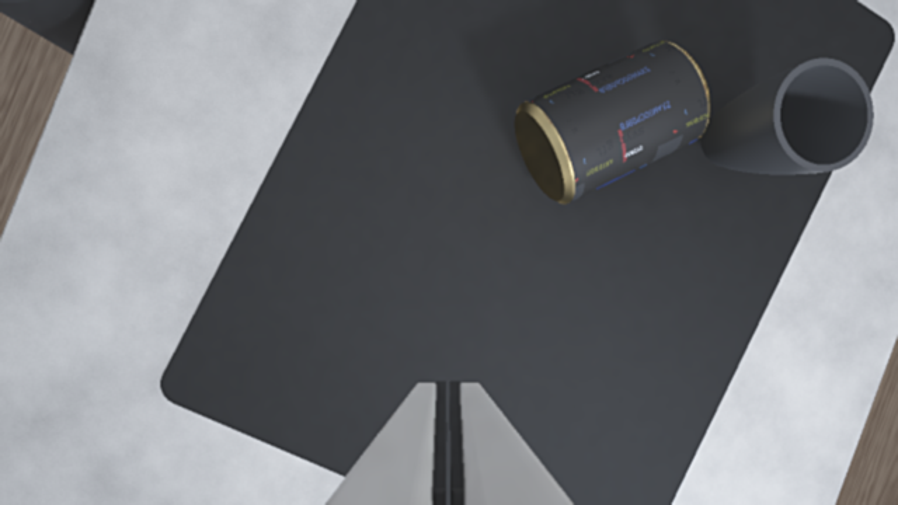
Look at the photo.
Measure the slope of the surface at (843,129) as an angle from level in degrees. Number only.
87
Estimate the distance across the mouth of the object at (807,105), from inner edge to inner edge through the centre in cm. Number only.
6.1
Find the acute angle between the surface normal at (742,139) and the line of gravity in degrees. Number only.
85
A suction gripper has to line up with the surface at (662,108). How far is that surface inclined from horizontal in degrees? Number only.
9
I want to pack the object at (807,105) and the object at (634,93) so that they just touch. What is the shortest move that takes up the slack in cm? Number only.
1.9
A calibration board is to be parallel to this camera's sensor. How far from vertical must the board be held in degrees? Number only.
81
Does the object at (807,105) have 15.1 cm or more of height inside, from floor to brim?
no
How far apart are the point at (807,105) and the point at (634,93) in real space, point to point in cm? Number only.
13.7
